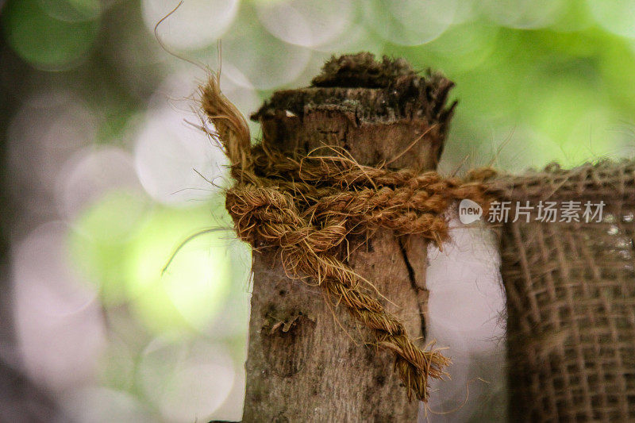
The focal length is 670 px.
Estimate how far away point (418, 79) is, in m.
0.185
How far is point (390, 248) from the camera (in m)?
0.185
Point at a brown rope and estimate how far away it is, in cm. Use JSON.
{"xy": [332, 216], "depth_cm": 17.9}
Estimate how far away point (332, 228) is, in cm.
17.5
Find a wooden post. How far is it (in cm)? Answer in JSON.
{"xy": [301, 313], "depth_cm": 18.2}
